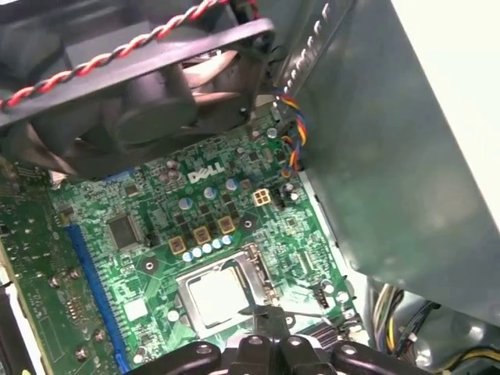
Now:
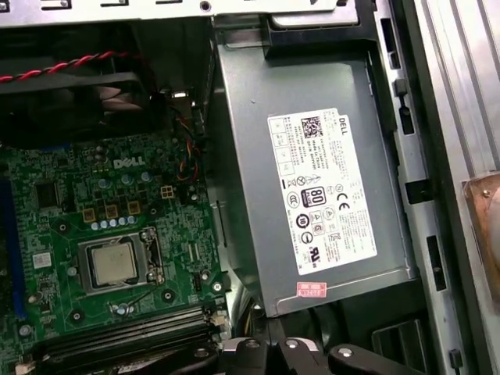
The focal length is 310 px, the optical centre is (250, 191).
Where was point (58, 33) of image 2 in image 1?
out of view
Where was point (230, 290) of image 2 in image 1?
[355, 297]
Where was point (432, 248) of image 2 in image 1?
out of view
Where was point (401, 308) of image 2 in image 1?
out of view
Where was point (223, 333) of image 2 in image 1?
hidden
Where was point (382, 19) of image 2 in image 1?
out of view
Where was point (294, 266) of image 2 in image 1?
out of view
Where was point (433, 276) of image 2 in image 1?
out of view
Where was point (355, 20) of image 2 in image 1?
out of view
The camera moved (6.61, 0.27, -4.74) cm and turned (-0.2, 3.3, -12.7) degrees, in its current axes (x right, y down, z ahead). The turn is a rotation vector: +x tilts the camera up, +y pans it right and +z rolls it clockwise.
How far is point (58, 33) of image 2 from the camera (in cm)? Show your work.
In image 1: out of view, so can't triangulate
Depth by eye ~ 12.7 cm
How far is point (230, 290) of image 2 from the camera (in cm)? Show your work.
In image 1: (355, 297)
Lens distortion: small
With the camera's turn undone = (355, 297) rotated by (0.2, -3.3, 12.7) degrees = (310, 312)
Parallax in x = 310 - 230 = 80 px
Pixels from centre = 310 - 250 = 60 px
Depth = (focal length * move right - pixels from centre * move ahead) / parallax = (310 * 6.61 - 60 * (-4.74)) / 80 = (2049.1 - (-284.4)) / 80 = 2333.5 / 80 = 29.2 cm
